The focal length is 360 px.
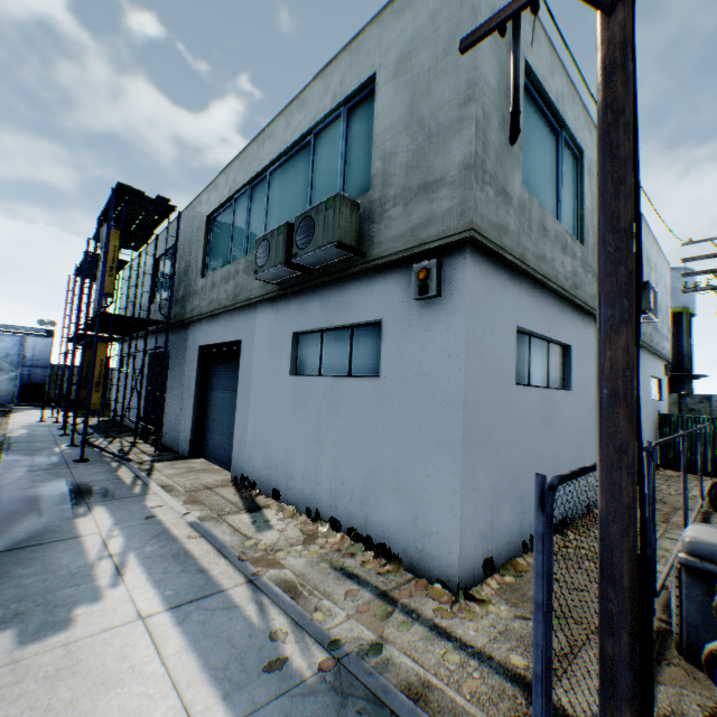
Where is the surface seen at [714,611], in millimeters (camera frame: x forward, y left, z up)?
(3289, -3263, -2318)

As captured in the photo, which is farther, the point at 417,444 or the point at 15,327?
the point at 15,327

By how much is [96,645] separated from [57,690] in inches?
21.1

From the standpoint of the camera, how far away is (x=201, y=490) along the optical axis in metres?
8.91

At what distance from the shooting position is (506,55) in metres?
5.91

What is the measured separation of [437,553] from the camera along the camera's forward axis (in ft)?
16.6

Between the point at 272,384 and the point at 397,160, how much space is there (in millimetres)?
5604

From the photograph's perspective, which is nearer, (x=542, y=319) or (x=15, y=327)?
(x=542, y=319)

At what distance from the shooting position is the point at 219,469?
1105 centimetres

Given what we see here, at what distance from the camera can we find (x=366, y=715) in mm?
2994

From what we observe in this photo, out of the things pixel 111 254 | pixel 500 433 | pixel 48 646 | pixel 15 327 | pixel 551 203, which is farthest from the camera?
pixel 15 327

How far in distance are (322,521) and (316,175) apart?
24.8 feet

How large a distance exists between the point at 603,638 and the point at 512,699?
1.61 m

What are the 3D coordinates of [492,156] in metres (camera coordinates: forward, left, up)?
(5.46, -2.04, 3.08)

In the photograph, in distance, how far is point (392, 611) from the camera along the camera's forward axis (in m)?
4.43

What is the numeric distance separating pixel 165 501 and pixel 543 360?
876cm

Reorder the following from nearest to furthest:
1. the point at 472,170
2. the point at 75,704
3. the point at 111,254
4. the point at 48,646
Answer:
1. the point at 75,704
2. the point at 48,646
3. the point at 472,170
4. the point at 111,254

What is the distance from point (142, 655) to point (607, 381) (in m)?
4.80

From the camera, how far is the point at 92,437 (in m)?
15.6

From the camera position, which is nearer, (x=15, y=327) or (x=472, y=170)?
(x=472, y=170)

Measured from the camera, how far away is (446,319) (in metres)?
5.35

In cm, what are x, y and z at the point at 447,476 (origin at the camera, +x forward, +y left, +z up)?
(508, -126, -167)

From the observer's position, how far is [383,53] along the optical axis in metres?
6.75
